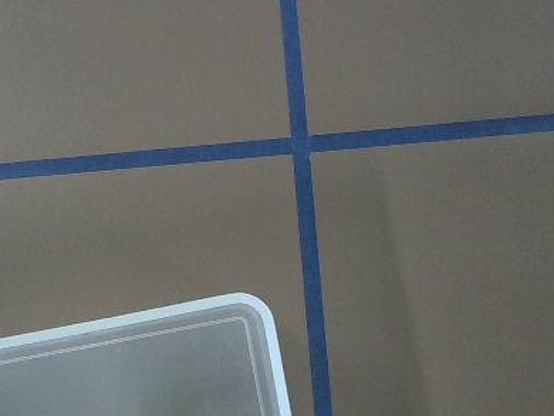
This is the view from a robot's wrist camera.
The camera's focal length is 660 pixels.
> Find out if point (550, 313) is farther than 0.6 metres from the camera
No.
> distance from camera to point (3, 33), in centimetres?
Point (3, 33) sits about 38.6 centimetres away.
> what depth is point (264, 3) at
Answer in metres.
Looks like 0.389 metres.
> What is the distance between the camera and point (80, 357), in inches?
Close to 14.5 inches.
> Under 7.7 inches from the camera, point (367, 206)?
No.
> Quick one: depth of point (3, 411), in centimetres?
The depth is 36.6 centimetres.
